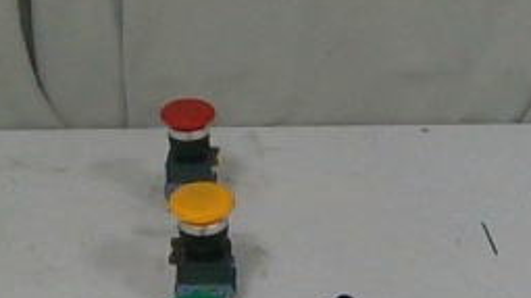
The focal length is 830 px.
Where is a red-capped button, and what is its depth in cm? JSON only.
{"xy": [184, 115], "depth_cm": 57.2}
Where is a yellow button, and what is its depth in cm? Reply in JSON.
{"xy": [198, 205], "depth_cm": 47.0}
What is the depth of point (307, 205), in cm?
60.8
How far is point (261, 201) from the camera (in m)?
0.614
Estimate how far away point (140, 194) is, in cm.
62.6
